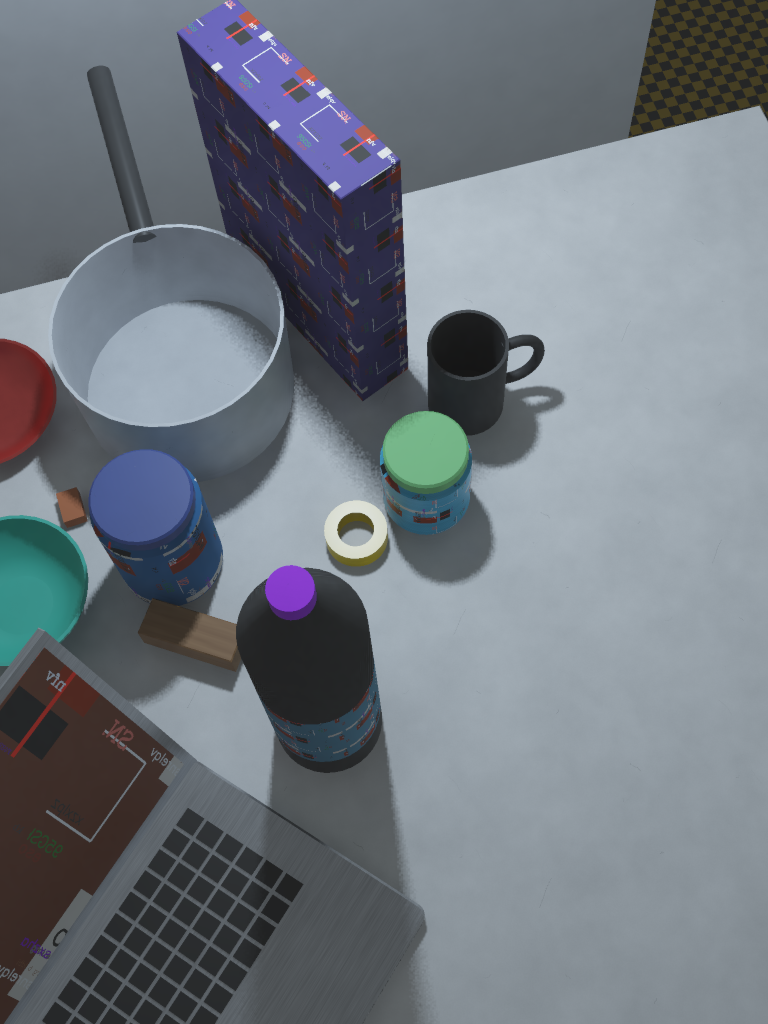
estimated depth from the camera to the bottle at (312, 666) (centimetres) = 82.4
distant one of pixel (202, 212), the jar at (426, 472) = pixel (202, 212)
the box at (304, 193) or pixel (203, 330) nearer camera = box at (304, 193)
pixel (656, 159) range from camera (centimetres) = 128.5
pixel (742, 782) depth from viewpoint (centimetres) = 103.6
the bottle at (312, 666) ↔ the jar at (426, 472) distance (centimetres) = 27.1
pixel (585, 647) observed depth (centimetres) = 108.6
